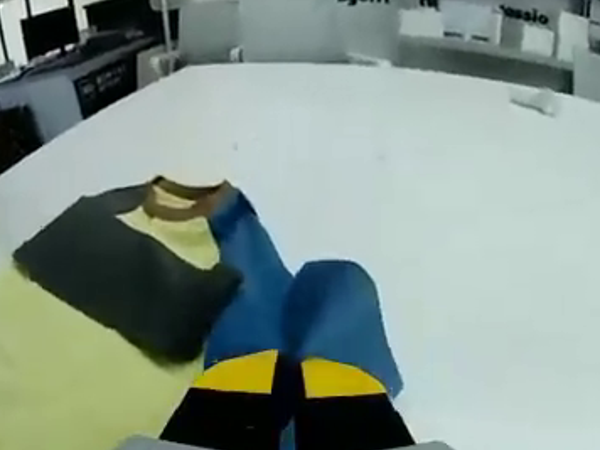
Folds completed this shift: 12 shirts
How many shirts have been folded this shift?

12 shirts

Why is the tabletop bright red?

It isn't, the tabletop is white.

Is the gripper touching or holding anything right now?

It looks to be gripping the blue sleeve of the shirt.

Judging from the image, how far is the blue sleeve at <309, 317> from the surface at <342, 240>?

I get 25.1 cm.

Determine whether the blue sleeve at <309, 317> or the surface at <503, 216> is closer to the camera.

The blue sleeve at <309, 317> sits closer.

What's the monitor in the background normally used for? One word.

Display

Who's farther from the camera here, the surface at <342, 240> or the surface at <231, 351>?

That's the surface at <342, 240>.

